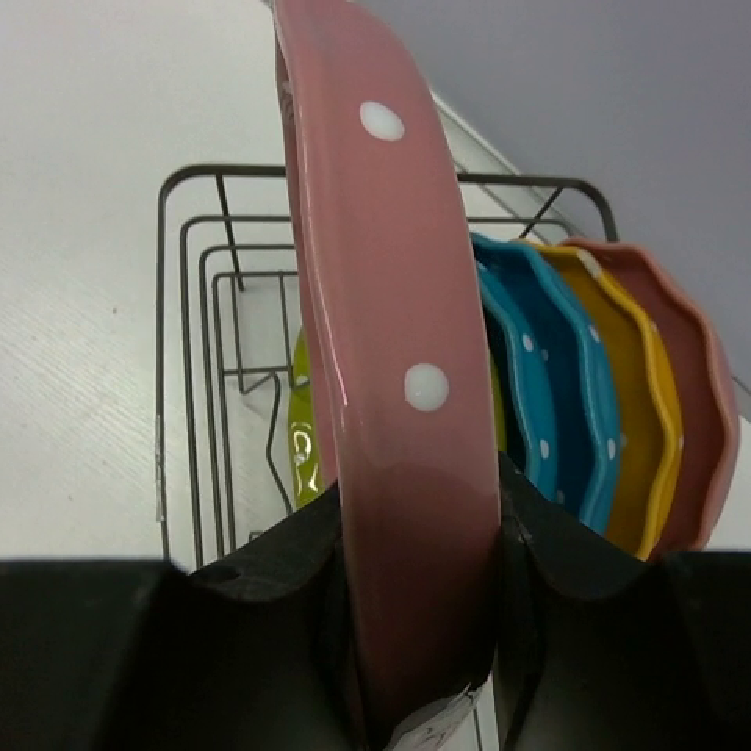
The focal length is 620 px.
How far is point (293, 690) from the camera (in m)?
0.061
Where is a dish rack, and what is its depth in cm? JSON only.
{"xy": [227, 277], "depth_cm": 39.9}
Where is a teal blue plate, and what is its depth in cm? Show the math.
Position in the image: (585, 402)
Endpoints: (520, 243), (610, 510)
Span in the image = sqrt((610 - 520)^2 + (510 - 243)^2) = 282 px
Physical span ≈ 12.0 cm
Depth = focal length * physical span / span in the image = 620 * 12.0 / 282 = 26.4 cm
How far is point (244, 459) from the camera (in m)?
0.380
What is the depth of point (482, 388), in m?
0.090
